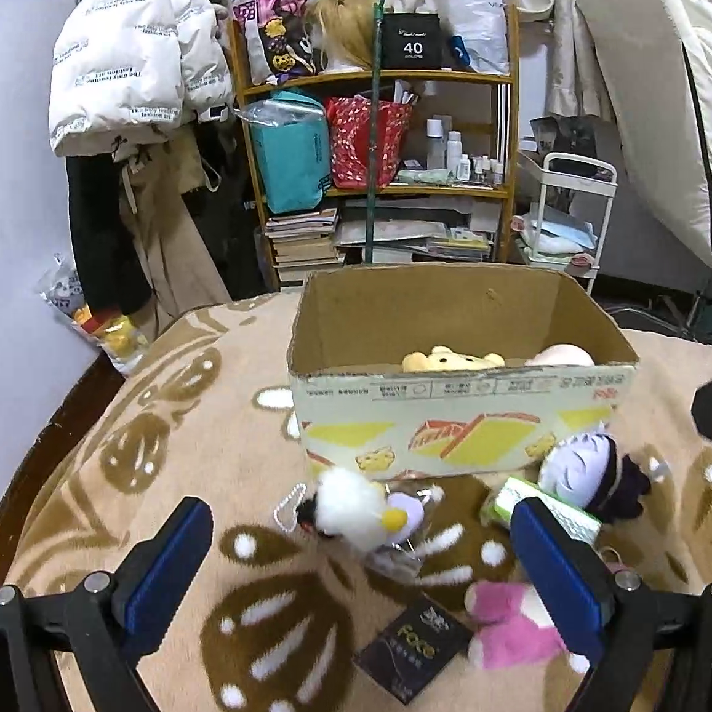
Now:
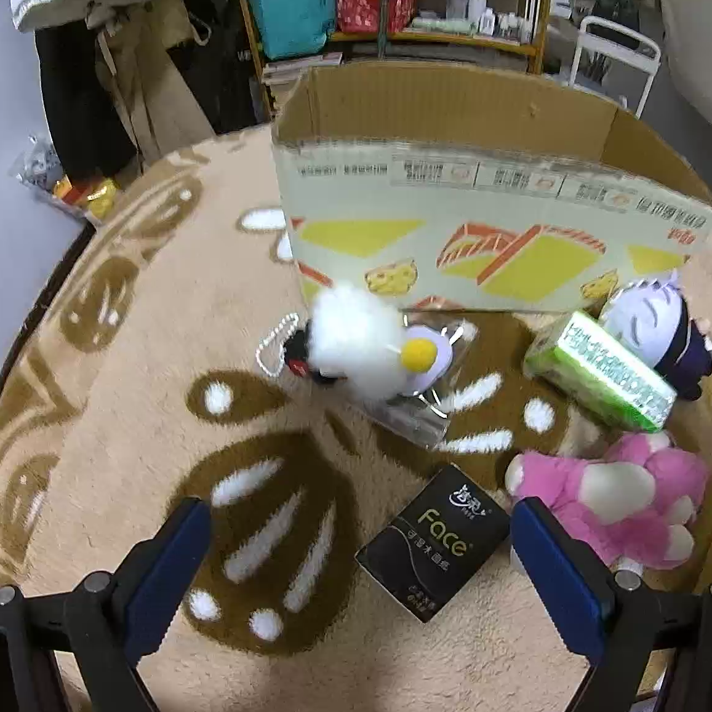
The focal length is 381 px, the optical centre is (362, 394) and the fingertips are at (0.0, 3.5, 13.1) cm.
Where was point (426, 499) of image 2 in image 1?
[404, 619]
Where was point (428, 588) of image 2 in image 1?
[406, 680]
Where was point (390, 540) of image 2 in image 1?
[378, 649]
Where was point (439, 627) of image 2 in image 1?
[417, 709]
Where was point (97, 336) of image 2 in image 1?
[134, 480]
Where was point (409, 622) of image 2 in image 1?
[394, 706]
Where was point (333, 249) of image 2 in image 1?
[332, 442]
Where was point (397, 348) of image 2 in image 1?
[379, 515]
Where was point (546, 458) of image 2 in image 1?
[495, 584]
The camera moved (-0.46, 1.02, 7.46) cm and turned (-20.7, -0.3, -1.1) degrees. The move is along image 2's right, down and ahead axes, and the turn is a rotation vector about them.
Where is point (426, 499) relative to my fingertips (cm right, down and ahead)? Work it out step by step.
Match in image 1: (404, 619)
Lens distortion: too large to triangulate
Depth ≈ 16.9 cm
Right of the camera ≈ 3.0 cm
Down from the camera ≈ 4.8 cm
From the fingertips = (right, down, depth) − fingertips = (3.0, 4.8, 16.9) − (0.0, 3.5, 13.1) = (3.0, 1.3, 3.8) cm
Between the fingers? no
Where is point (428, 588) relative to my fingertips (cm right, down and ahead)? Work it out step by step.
Match in image 1: (406, 680)
Lens distortion: too large to triangulate
Depth ≈ 15.1 cm
Right of the camera ≈ 2.9 cm
Down from the camera ≈ 8.6 cm
From the fingertips = (right, down, depth) − fingertips = (2.9, 8.6, 15.1) − (0.0, 3.5, 13.1) = (2.9, 5.1, 2.0) cm
Between the fingers? no
